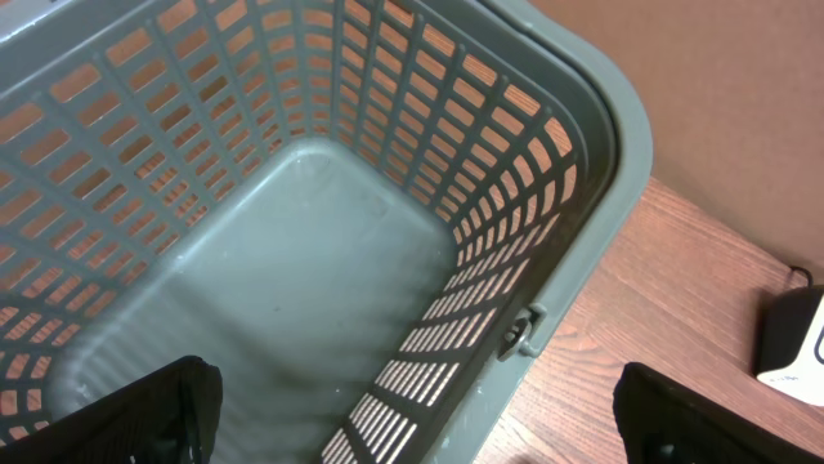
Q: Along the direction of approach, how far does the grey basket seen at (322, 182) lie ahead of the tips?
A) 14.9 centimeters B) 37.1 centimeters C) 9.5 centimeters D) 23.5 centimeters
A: B
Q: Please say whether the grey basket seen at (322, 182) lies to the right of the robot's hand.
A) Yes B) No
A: B
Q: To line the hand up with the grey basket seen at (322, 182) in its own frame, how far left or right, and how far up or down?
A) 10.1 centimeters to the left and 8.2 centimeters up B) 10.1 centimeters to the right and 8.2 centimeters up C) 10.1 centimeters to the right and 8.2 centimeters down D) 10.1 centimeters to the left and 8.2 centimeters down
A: D
